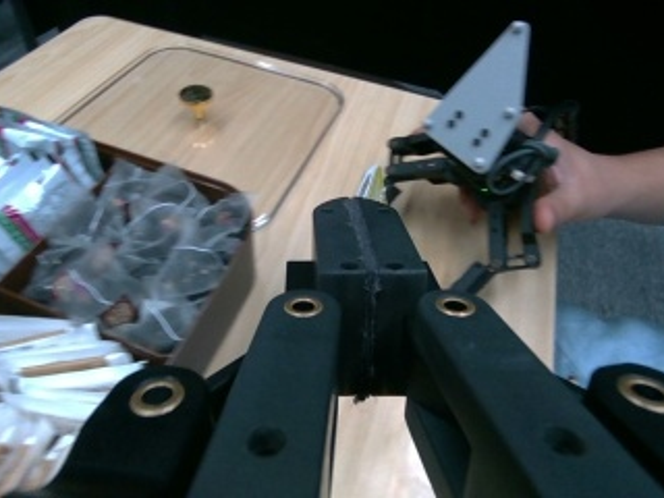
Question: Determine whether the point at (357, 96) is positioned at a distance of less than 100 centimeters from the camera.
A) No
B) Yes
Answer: B

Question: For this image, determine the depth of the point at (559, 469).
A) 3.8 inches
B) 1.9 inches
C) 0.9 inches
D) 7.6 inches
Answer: B

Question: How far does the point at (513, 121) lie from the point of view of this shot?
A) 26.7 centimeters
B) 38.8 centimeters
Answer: A

